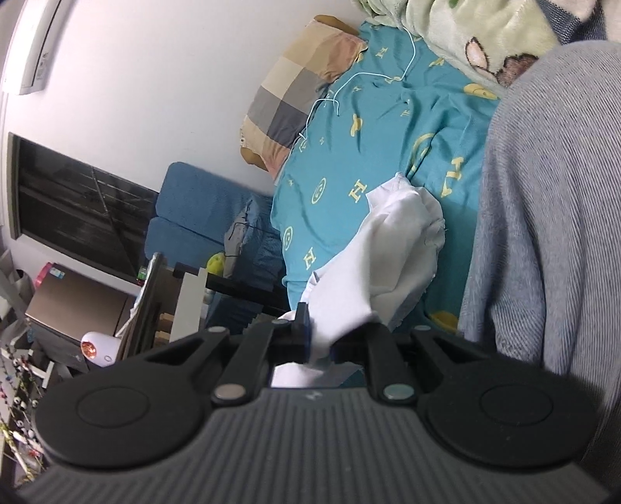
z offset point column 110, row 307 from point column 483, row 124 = 1.5 meters
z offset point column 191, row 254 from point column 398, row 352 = 1.6 meters
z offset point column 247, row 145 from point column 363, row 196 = 0.8 meters
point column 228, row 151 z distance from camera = 1.5 meters
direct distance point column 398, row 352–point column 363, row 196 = 0.5 meters
